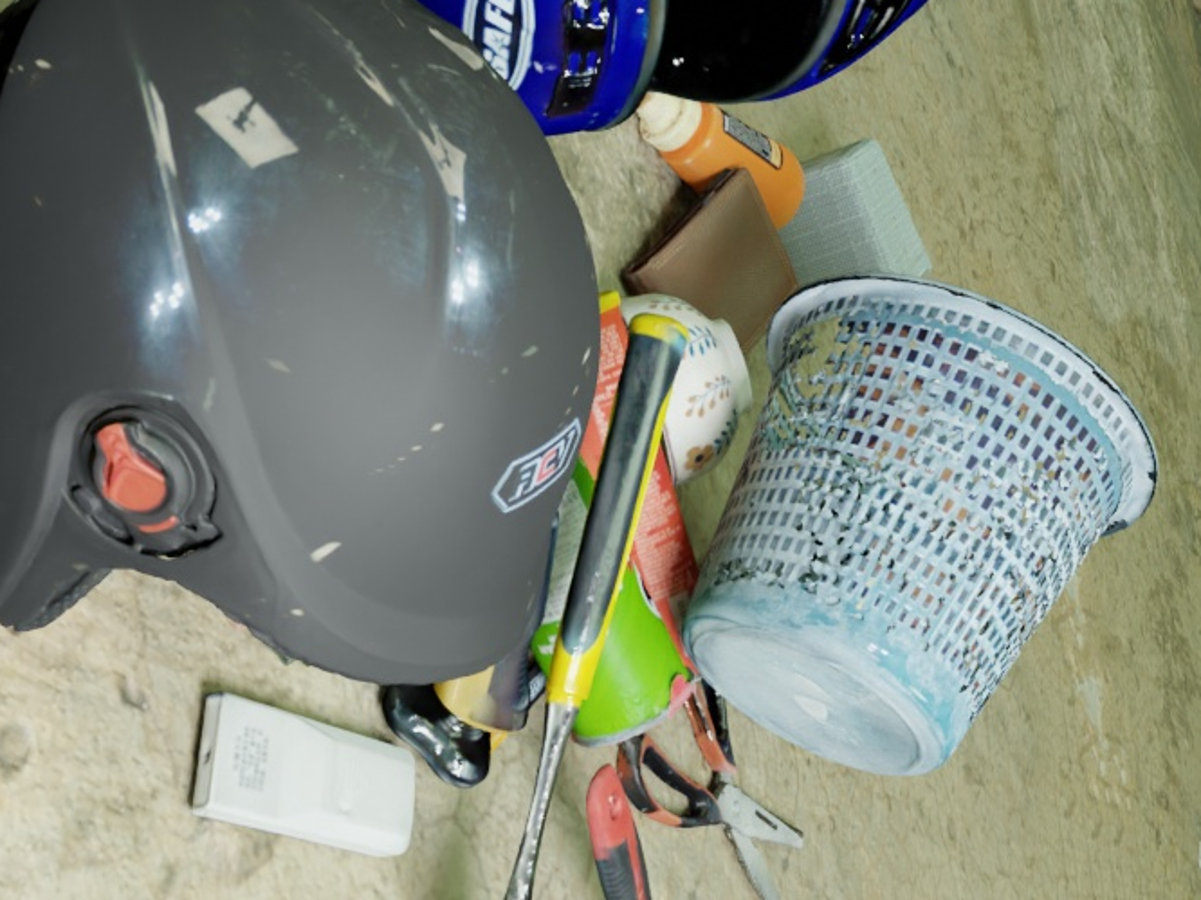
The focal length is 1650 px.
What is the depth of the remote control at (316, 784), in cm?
69.8
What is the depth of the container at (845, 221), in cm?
124.4
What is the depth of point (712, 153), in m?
1.073
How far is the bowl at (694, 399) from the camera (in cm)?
95.3
